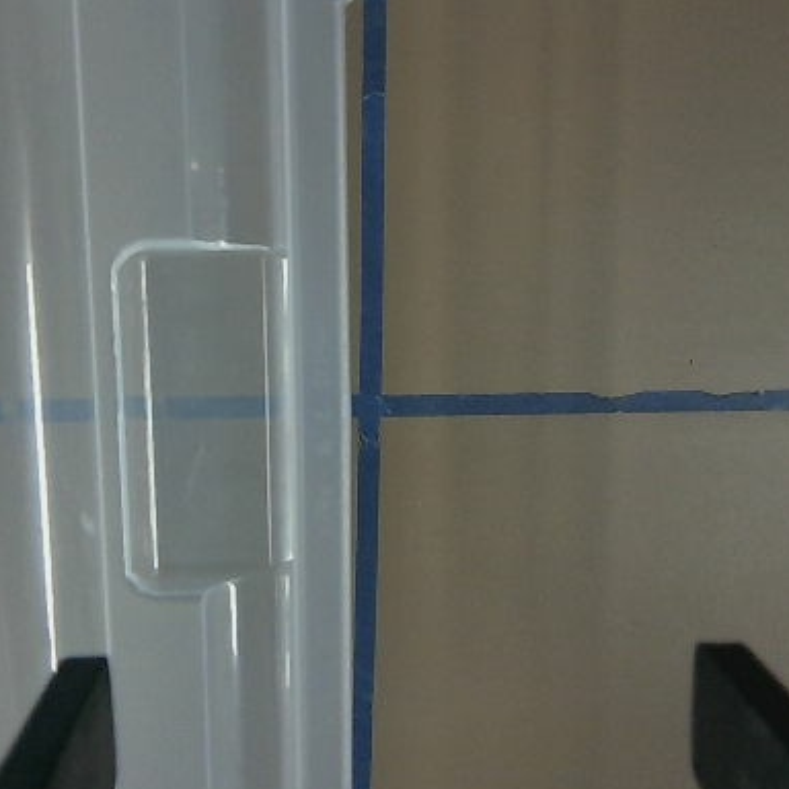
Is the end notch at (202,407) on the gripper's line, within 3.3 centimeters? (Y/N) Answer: N
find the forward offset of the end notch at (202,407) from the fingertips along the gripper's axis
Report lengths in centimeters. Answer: About 26.3 centimeters
